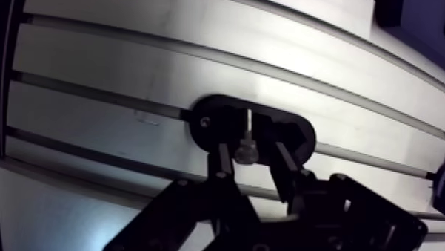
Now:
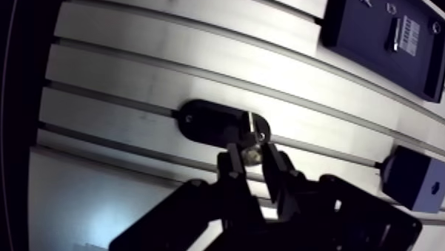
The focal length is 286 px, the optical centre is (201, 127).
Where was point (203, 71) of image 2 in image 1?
[225, 55]
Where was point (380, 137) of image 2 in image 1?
[436, 142]
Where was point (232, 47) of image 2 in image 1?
[265, 22]
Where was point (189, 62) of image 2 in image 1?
[206, 42]
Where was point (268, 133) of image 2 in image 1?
[313, 141]
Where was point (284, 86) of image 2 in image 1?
[333, 77]
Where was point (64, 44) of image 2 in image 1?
[37, 23]
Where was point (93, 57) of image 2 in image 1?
[73, 38]
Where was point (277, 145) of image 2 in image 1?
[322, 155]
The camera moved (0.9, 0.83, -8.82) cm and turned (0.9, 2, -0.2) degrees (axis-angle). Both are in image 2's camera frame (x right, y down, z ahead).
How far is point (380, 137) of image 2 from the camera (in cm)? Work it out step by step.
In image 1: (436, 142)
Lens distortion: too large to triangulate
Depth ≈ 33.5 cm
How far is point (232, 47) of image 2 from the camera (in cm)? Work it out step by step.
In image 1: (265, 22)
Lens distortion: too large to triangulate
Depth ≈ 29.7 cm
